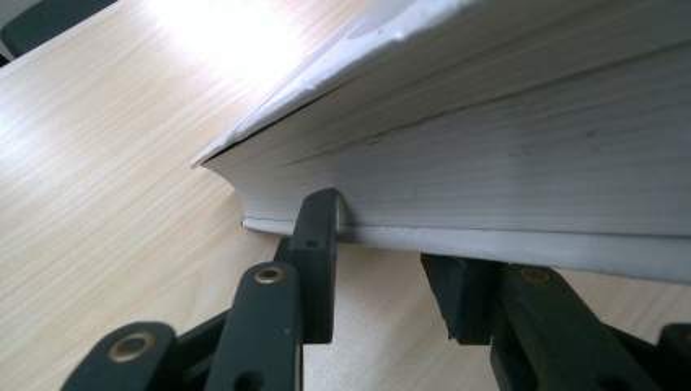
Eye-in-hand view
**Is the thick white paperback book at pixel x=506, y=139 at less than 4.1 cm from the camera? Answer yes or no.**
No

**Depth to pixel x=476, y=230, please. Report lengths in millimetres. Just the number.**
71

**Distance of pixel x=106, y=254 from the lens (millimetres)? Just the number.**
207

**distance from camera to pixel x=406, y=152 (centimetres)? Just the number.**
7.5

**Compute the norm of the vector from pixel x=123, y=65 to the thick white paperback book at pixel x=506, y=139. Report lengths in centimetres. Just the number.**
34.9

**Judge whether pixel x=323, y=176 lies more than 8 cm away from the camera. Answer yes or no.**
Yes

